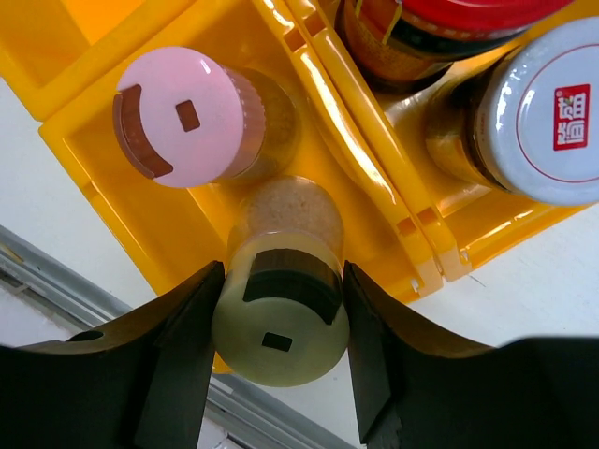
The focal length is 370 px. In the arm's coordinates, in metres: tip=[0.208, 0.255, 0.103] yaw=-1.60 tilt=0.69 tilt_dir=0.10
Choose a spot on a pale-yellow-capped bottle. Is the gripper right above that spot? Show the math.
Pale-yellow-capped bottle: pixel (280, 326)
Spot straight below the gripper: (284, 270)
Error right in the image ≈ 0.005 m
Error up in the image ≈ -0.005 m
Image right, in the arm's axes = (cos(yaw), sin(yaw)) = (cos(-1.60), sin(-1.60)) = (-0.029, -1.000)
Image up, in the arm's axes = (-sin(yaw), cos(yaw)) = (1.000, -0.029)
Move = error right × image right + error up × image up = 0.005 × (-0.029, -1.000) + (-0.005) × (1.000, -0.029) = (-0.005, -0.005) m
Target = tip + move = (0.208, 0.255) + (-0.005, -0.005) = (0.203, 0.250) m
Distance to move = √((-0.005)² + (-0.005)²) = 0.007 m
Lined up (within 0.02 m)? 0.007 < 0.02, so yes
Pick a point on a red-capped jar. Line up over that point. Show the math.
Red-capped jar: pixel (468, 20)
Spot straight below the gripper: (284, 270)
Error right in the image ≈ 0.050 m
Error up in the image ≈ 0.077 m
Image right, in the arm's axes = (cos(yaw), sin(yaw)) = (cos(-1.60), sin(-1.60)) = (-0.029, -1.000)
Image up, in the arm's axes = (-sin(yaw), cos(yaw)) = (1.000, -0.029)
Move = error right × image right + error up × image up = 0.050 × (-0.029, -1.000) + 0.077 × (1.000, -0.029) = (0.076, -0.052) m
Target = tip + move = (0.208, 0.255) + (0.076, -0.052) = (0.284, 0.203) m
Distance to move = √(0.076² + (-0.052)²) = 0.092 m
Lined up already (within 0.02 m)? 0.092 ≥ 0.02, so no
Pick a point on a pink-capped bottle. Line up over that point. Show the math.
Pink-capped bottle: pixel (187, 116)
Spot straight below the gripper: (284, 270)
Error right in the image ≈ -0.030 m
Error up in the image ≈ 0.059 m
Image right, in the arm's axes = (cos(yaw), sin(yaw)) = (cos(-1.60), sin(-1.60)) = (-0.029, -1.000)
Image up, in the arm's axes = (-sin(yaw), cos(yaw)) = (1.000, -0.029)
Move = error right × image right + error up × image up = -0.030 × (-0.029, -1.000) + 0.059 × (1.000, -0.029) = (0.060, 0.028) m
Target = tip + move = (0.208, 0.255) + (0.060, 0.028) = (0.268, 0.283) m
Distance to move = √(0.060² + 0.028²) = 0.066 m
Lined up already (within 0.02 m)? 0.066 ≥ 0.02, so no
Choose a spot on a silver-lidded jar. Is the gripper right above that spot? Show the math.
Silver-lidded jar: pixel (553, 112)
Spot straight below the gripper: (284, 270)
Error right in the image ≈ 0.092 m
Error up in the image ≈ 0.061 m
Image right, in the arm's axes = (cos(yaw), sin(yaw)) = (cos(-1.60), sin(-1.60)) = (-0.029, -1.000)
Image up, in the arm's axes = (-sin(yaw), cos(yaw)) = (1.000, -0.029)
Move = error right × image right + error up × image up = 0.092 × (-0.029, -1.000) + 0.061 × (1.000, -0.029) = (0.058, -0.094) m
Target = tip + move = (0.208, 0.255) + (0.058, -0.094) = (0.266, 0.161) m
Distance to move = √(0.058² + (-0.094)²) = 0.110 m
Lined up (within 0.02 m)? 0.110 ≥ 0.02, so no
